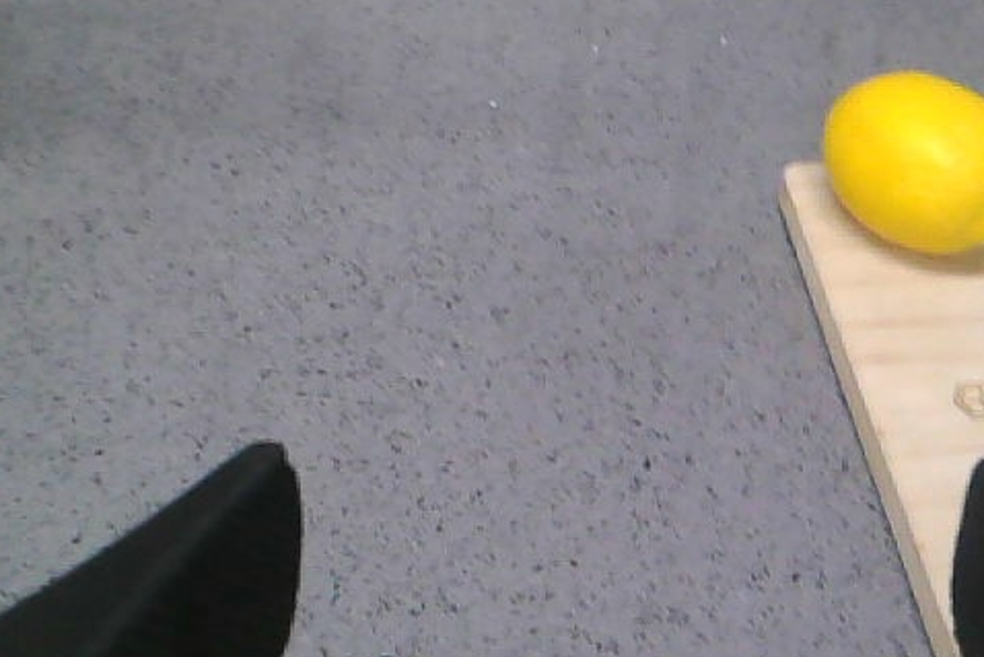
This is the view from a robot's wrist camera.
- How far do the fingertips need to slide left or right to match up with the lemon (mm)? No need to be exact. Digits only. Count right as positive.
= 113
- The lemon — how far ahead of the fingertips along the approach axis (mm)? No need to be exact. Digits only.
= 266
